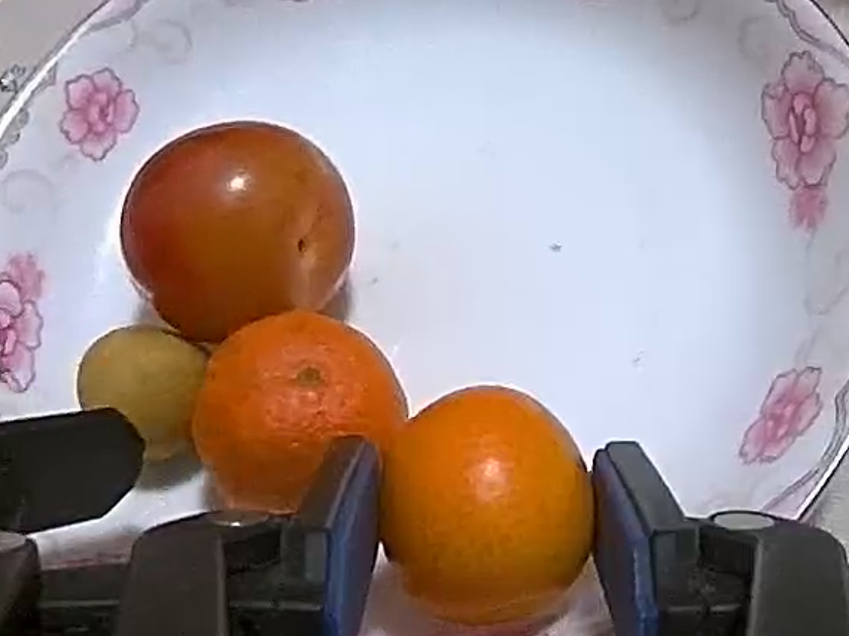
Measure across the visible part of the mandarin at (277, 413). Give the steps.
Actual size ≈ 3.4 cm
Endpoints: (204, 467), (372, 344)
Size in pixels = √((372 − 204)² + (467 − 344)²) = 208 px
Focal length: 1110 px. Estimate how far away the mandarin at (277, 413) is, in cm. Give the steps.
Depth = focal length × actual size / size in pixels = 1110 × 3.4 / 208 = 18.1 cm
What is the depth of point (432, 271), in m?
0.21
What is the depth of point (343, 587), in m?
0.10
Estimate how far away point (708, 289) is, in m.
0.20
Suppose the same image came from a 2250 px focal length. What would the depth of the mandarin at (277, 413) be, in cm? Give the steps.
Depth = focal length × actual size / size in pixels = 2250 × 3.4 / 208 = 36.8 cm
